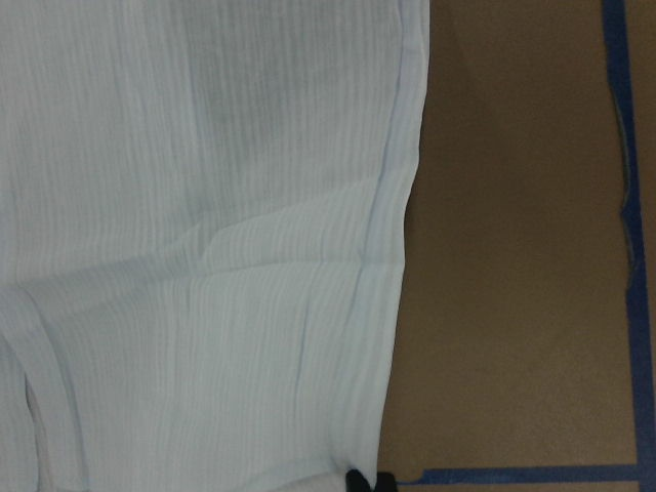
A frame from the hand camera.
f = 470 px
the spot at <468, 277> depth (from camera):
25.2 centimeters
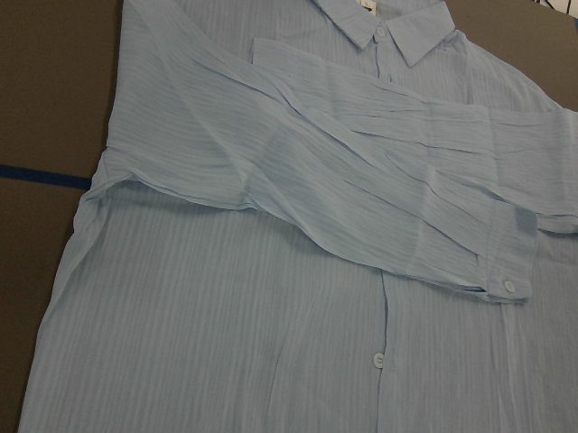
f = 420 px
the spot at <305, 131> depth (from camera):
40.5 centimeters
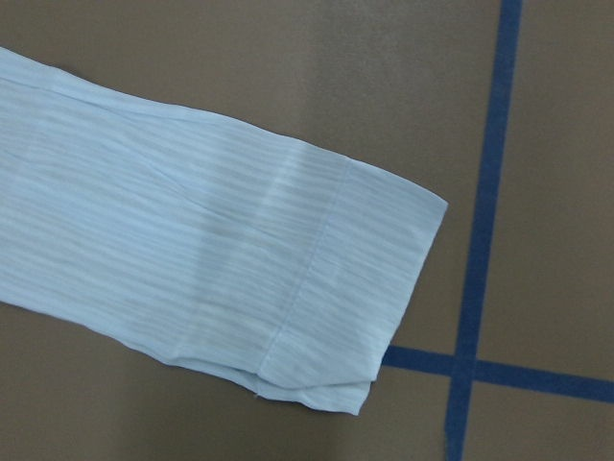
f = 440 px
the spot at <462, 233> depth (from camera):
21.3 centimeters
